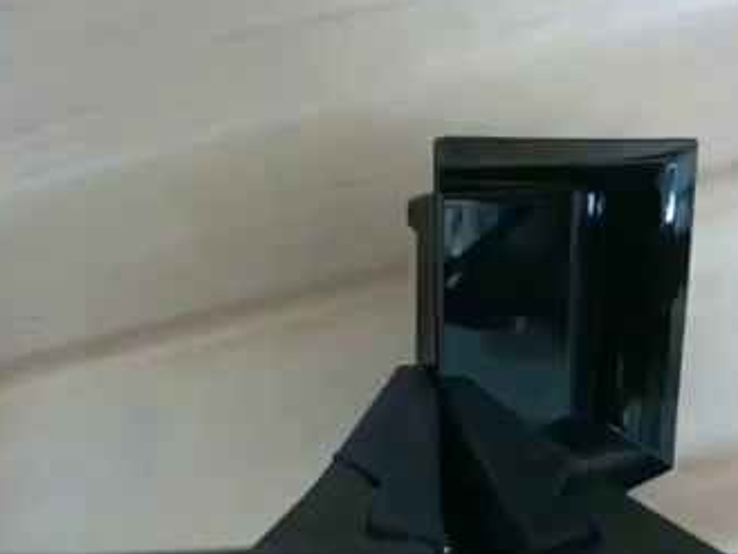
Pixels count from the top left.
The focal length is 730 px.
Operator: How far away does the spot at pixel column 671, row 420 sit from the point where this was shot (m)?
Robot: It's roughly 0.128m from the lens.
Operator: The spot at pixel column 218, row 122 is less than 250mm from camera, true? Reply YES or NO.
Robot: YES
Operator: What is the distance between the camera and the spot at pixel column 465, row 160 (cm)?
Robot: 11.3cm from the camera.
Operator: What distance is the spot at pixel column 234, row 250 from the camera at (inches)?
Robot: Estimated at 5.7in.
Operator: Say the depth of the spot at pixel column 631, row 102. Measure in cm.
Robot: Roughly 14.5cm from the viewpoint.
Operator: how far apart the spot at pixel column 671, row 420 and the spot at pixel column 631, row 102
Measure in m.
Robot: It comes to 0.063m.
